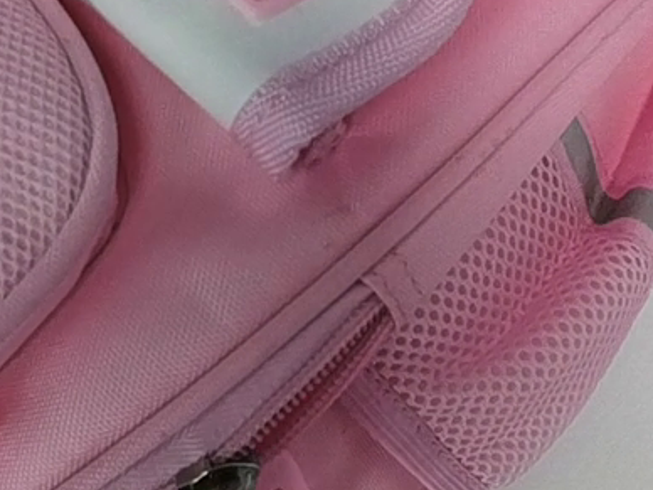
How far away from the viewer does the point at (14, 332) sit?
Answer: 8.2 cm
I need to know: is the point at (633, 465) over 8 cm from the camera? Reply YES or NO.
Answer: YES
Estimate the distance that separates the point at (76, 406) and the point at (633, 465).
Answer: 19.1 cm
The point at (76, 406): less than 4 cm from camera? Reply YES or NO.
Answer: NO
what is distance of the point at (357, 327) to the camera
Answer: 8.6 cm
